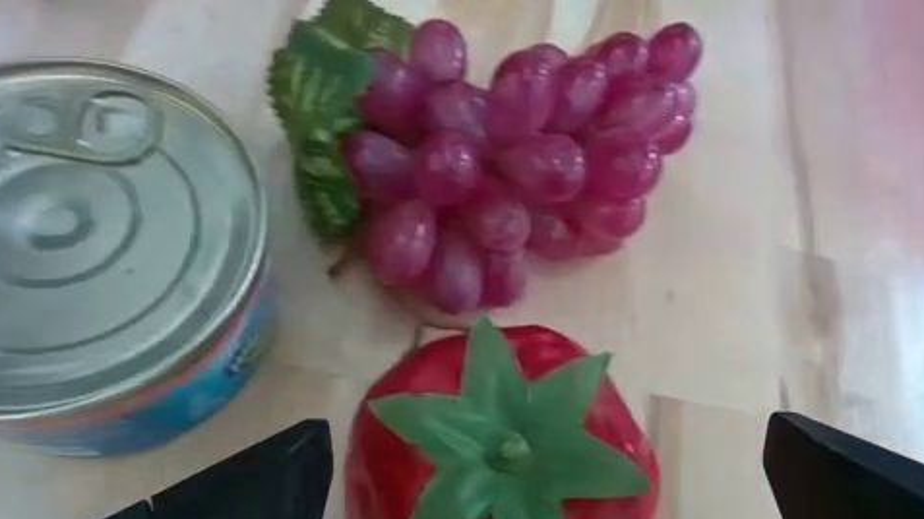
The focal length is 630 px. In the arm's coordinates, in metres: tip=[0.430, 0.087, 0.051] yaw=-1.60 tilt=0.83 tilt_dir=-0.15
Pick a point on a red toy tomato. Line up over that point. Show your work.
Red toy tomato: at (498, 483)
Spot straight below the gripper: (565, 450)
Gap right in the picture ≈ -0.012 m
Gap up in the picture ≈ -0.006 m
Picture right, in the arm's axes = (cos(yaw), sin(yaw)) = (cos(-1.60), sin(-1.60)) = (-0.029, -1.000)
Picture up, in the arm's axes = (-sin(yaw), cos(yaw)) = (1.000, -0.029)
Move = gap right * picture right + gap up * picture up = -0.012 * (-0.029, -1.000) + (-0.006) * (1.000, -0.029) = (-0.006, 0.012) m
Target = tip + move = (0.430, 0.087) + (-0.006, 0.012) = (0.424, 0.099) m
Distance to move = sqrt((-0.006)^2 + 0.012^2) = 0.013 m
Lined up before moving (within 0.02 m)? 0.013 < 0.02, so yes
